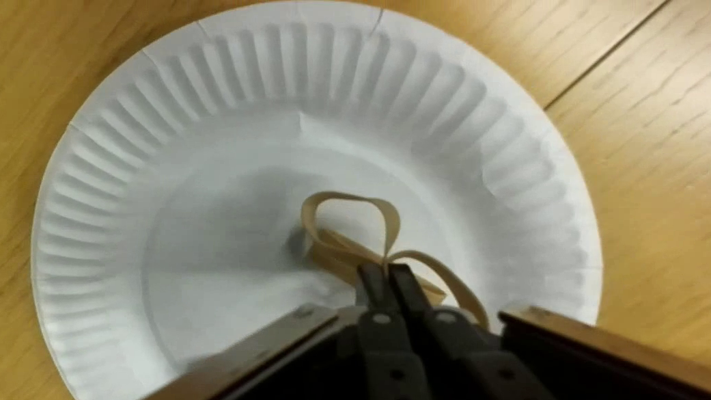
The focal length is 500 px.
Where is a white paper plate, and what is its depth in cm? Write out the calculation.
Pixel: (291, 100)
Edge pixels: (32, 243), (558, 136)
Size in pixels = sqrt((558 - 32)**2 + (243 - 136)**2) = 537 px
Real size ~ 20.4 cm
Distance = focal length * real size / size in pixels = 500 * 20.4 / 537 = 19.0 cm
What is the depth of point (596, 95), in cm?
17.6
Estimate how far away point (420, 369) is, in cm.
9.6
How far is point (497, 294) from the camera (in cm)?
20.1
